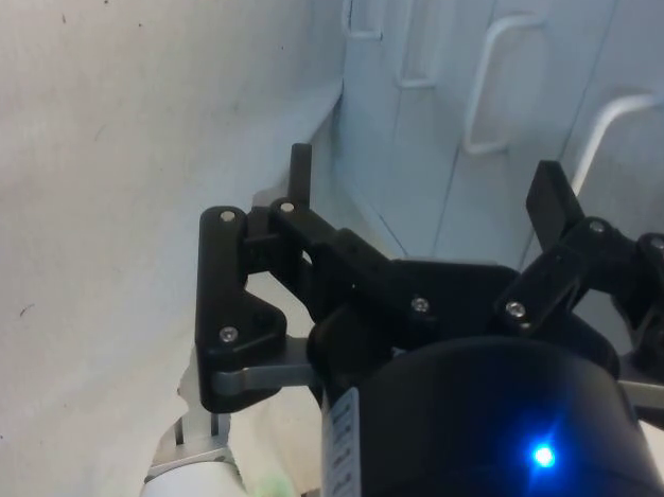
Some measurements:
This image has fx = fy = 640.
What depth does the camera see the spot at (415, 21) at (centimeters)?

38.6 cm

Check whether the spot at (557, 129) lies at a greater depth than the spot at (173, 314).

no

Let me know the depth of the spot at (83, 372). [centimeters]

60.5 cm

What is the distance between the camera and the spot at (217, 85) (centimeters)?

48.0 cm

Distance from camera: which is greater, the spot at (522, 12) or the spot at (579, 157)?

the spot at (522, 12)

